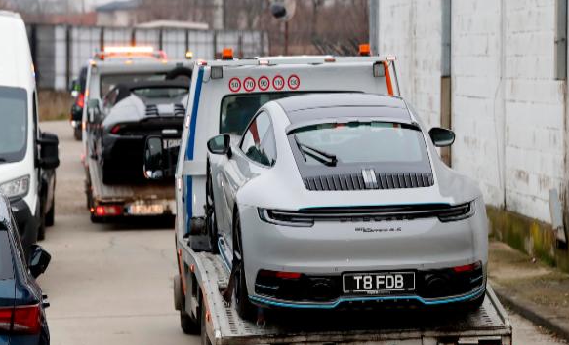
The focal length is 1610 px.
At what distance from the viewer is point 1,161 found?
16893 millimetres

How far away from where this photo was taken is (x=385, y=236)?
368 inches

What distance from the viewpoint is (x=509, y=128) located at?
18717mm

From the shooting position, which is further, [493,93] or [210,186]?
[493,93]

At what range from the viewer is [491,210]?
64.2 ft

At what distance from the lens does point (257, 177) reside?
395 inches

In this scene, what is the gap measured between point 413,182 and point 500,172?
9690mm

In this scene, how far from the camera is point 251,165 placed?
1061 cm

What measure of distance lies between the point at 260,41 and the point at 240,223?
5523 cm

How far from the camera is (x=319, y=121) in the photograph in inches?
410

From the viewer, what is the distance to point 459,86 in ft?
70.0

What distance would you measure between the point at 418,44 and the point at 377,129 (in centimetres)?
1394

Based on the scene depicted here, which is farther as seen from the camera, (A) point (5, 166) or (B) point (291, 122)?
(A) point (5, 166)

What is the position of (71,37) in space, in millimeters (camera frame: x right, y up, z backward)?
(-8309, 5279, -63062)

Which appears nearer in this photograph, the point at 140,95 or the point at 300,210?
the point at 300,210

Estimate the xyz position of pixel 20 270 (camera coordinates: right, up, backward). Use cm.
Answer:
(-144, -53, -879)

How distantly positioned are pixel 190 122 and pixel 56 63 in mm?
50430

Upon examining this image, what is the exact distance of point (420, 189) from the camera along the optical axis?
9.60 m

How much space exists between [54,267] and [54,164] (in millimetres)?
1371

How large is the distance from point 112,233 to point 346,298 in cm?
1317

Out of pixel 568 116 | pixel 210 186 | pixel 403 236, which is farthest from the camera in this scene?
pixel 568 116

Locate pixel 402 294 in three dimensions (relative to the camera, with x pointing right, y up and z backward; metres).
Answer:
(0.69, -0.71, -9.37)

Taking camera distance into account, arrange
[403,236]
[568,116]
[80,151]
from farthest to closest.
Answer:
[80,151]
[568,116]
[403,236]
